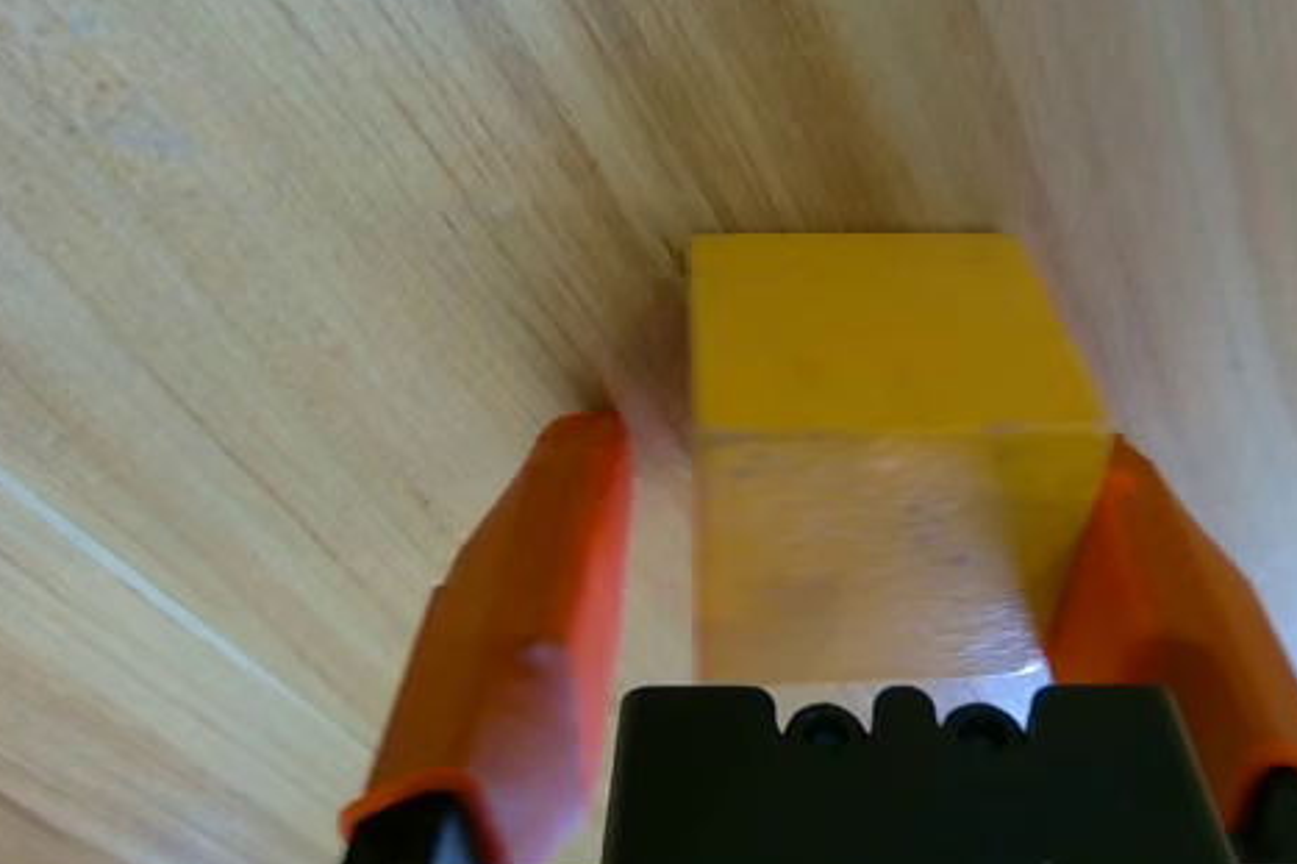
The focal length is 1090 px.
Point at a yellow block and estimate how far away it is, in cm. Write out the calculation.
Position in the image: (901, 423)
Opposite edges: (699, 460), (1105, 456)
Apparent size = √((1105 − 699)² + (460 − 456)²) = 406 px
True size ≈ 4.0 cm
Distance from the camera = focal length × true size / apparent size = 1090 × 4.0 / 406 = 10.7 cm
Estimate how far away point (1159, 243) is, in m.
0.138
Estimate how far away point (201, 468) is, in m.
0.147
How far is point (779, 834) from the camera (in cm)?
7.1
